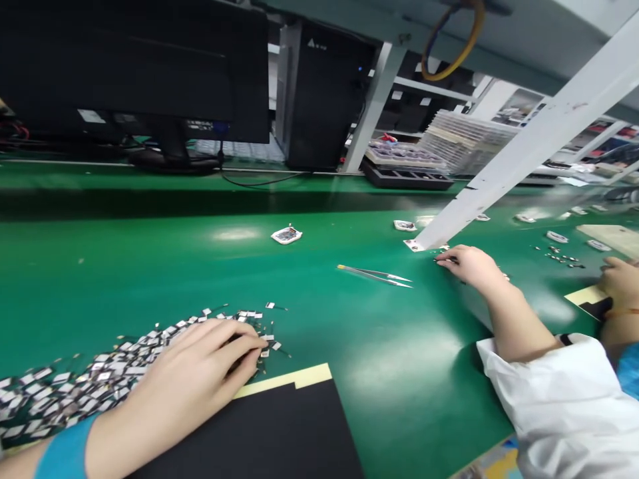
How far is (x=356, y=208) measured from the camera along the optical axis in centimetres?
76.6

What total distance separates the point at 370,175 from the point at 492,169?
41.2cm

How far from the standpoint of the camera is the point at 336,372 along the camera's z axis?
215mm

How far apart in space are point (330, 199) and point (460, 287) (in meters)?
0.553

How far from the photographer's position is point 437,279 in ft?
1.122

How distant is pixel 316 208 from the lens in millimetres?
814

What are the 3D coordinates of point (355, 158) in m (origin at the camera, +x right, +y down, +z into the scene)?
(0.111, -0.327, 0.630)

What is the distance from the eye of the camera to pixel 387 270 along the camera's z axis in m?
0.342

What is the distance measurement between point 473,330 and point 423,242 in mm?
204

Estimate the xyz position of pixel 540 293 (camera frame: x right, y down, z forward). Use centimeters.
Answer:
(42.0, 13.6, 36.9)

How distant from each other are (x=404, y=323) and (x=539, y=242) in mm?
531

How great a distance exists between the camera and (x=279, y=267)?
326 mm

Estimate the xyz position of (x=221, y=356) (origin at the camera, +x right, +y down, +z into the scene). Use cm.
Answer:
(-7.9, 12.4, 16.6)

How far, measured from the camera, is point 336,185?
70.2 centimetres

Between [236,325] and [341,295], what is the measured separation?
14.0cm

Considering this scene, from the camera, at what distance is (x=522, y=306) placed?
24.7 centimetres

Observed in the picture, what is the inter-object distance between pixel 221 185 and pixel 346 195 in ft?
1.289

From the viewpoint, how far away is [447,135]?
2.659ft
